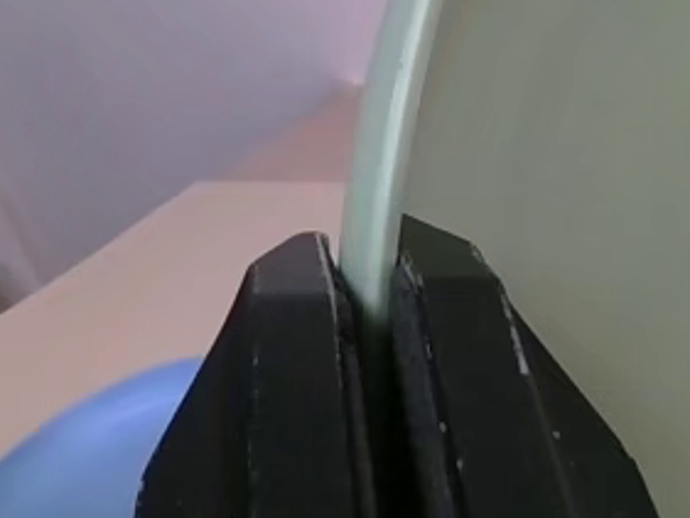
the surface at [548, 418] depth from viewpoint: 6.9 cm
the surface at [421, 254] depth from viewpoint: 8.0 cm
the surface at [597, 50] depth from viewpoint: 12.4 cm
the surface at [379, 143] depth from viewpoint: 8.0 cm
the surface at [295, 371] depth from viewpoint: 6.8 cm
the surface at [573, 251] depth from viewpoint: 12.4 cm
